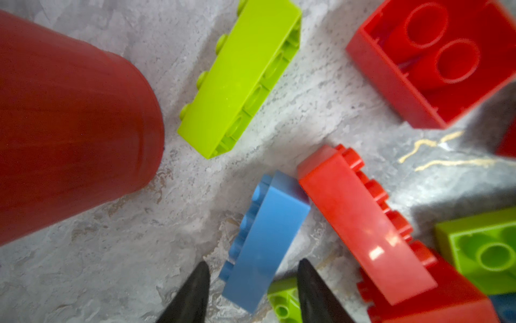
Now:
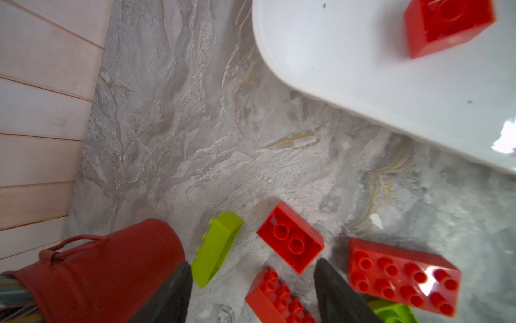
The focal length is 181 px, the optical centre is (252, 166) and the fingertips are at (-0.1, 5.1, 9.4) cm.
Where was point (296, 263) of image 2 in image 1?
[443, 104]
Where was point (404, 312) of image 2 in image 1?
out of view
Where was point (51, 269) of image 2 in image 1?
out of view
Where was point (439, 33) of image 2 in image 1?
out of view
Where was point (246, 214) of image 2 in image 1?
[306, 34]
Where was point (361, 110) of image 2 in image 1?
out of view
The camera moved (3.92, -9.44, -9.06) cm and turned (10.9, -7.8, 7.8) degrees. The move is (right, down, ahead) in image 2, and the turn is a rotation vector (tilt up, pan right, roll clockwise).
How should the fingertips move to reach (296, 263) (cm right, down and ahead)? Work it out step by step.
In image 1: (443, 104)
Lens distortion: small
With the camera's turn undone = (443, 104) rotated by (-10.9, 7.8, -7.8) degrees = (479, 104)
Disparity in x = 479 - 296 = 183 px
Pixels from centre = 479 - 252 = 227 px
Depth = (focal length * move right - pixels from centre * move ahead) / disparity = (181 * 3.92 - 227 * (-9.06)) / 183 = (709.52 - (-2056.62)) / 183 = 2766.14 / 183 = 15.1 cm
Right of the camera: about 3.6 cm
Down from the camera: about 7.5 cm
From the fingertips = (right, down, depth) - fingertips = (3.6, 7.5, 15.1) - (-0.1, 5.1, 9.4) = (3.7, 2.4, 5.7) cm
Would closing now pinch that exact spot? no
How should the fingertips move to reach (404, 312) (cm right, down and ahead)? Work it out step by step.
In image 1: out of view, so can't triangulate
Estimated depth: about 13.5 cm
Right of the camera: about 11.5 cm
Down from the camera: about 10.2 cm
From the fingertips = (right, down, depth) - fingertips = (11.5, 10.2, 13.5) - (-0.1, 5.1, 9.4) = (11.6, 5.1, 4.1) cm
Would closing now pinch that exact spot? no
